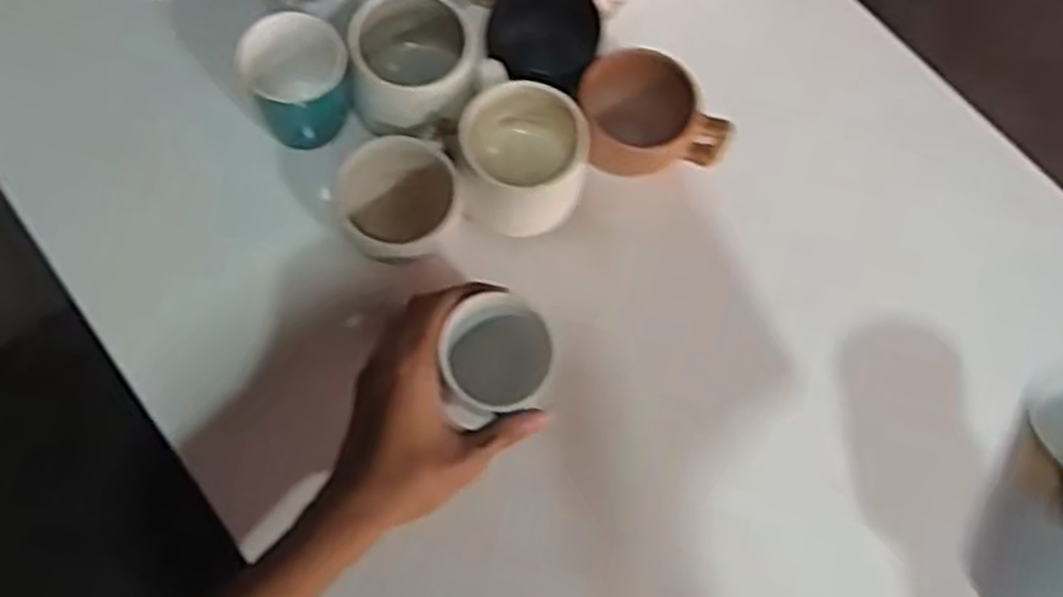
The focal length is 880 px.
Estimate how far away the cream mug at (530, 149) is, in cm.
57.4
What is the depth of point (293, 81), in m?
0.55
